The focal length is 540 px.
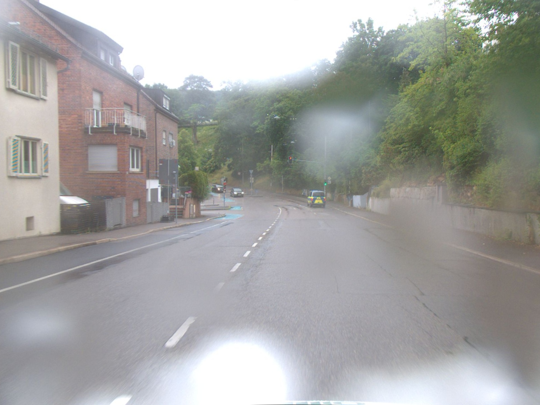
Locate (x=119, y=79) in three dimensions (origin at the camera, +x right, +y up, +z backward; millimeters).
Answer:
(-8956, 6989, -32911)

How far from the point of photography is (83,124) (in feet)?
90.4

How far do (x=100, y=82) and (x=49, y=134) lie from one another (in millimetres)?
9824

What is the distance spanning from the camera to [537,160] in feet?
57.7

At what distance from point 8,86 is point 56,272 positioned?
891 centimetres

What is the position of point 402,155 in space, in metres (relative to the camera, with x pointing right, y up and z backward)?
(8.84, 3.02, -36.13)

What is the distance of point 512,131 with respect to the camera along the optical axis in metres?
18.0

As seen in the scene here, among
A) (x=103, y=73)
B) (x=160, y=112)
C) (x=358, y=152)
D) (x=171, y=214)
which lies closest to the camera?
(x=103, y=73)

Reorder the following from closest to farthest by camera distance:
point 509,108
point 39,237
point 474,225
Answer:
point 509,108, point 39,237, point 474,225

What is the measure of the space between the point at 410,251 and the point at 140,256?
25.7 feet

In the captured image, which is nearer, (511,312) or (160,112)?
(511,312)

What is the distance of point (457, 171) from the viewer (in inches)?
957

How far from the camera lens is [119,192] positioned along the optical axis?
27.9 m

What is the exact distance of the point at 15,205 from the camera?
1833 cm

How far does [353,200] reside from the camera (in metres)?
65.5

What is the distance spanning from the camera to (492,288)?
9.50 metres

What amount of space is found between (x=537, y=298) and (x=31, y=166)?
16.9 m

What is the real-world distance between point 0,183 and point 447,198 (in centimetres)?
1956

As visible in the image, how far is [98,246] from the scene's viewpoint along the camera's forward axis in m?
17.5

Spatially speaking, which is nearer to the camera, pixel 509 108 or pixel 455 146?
pixel 509 108

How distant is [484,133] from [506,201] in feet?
10.8

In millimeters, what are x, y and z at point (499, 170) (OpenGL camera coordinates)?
(8459, 1128, -19738)

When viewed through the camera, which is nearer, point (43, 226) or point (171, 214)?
point (43, 226)
